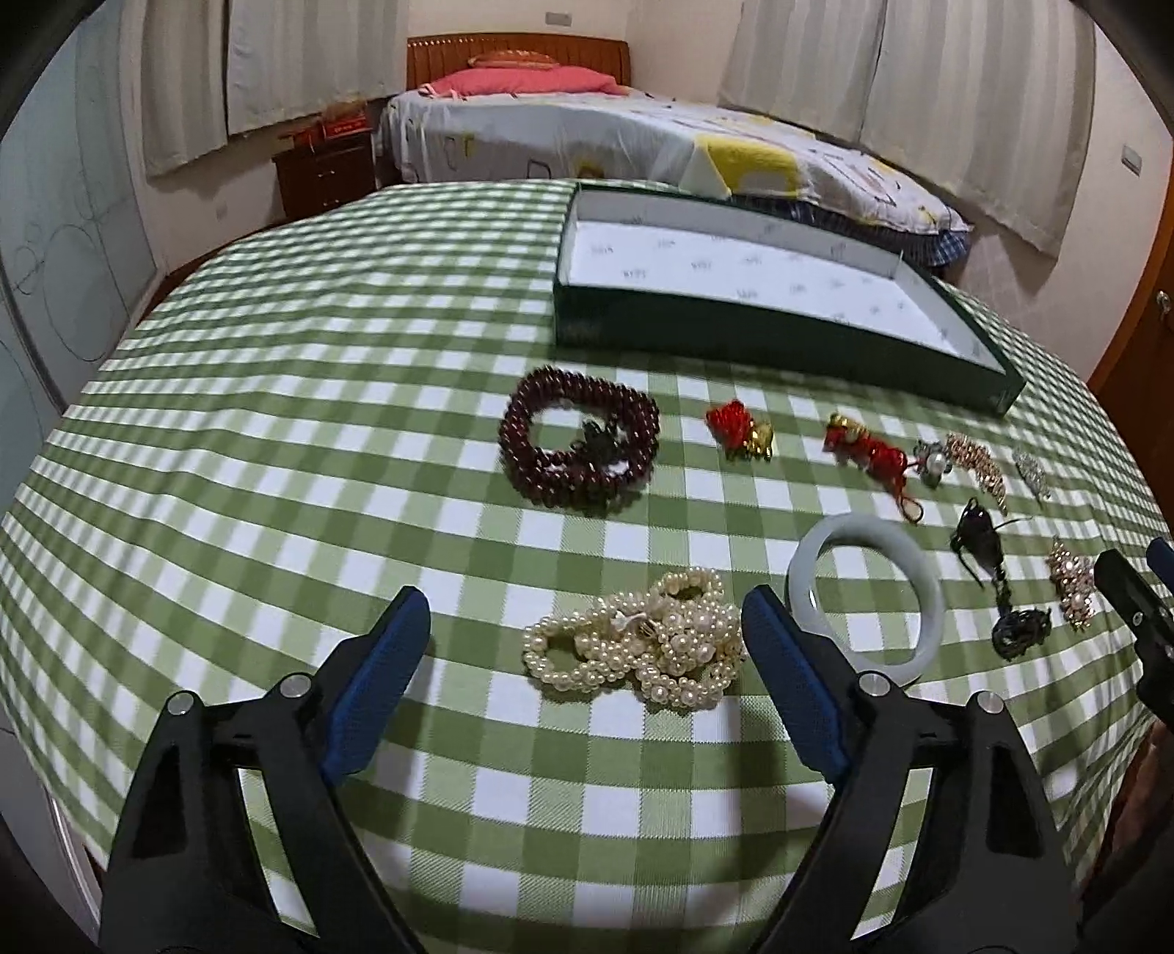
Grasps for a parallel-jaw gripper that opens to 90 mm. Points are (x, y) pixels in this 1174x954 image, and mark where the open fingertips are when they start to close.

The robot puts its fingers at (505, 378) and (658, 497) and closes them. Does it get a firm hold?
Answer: Yes

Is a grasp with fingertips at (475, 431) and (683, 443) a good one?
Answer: Yes

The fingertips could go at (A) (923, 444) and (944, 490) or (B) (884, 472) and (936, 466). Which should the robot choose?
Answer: A

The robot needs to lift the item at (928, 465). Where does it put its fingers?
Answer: [[909, 445], [957, 494]]

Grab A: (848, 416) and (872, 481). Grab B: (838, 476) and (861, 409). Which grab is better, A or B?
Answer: B

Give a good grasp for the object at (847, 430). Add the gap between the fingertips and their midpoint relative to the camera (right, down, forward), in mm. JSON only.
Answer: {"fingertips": [[845, 468], [872, 427]], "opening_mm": 42, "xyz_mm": [127, -13, 184]}

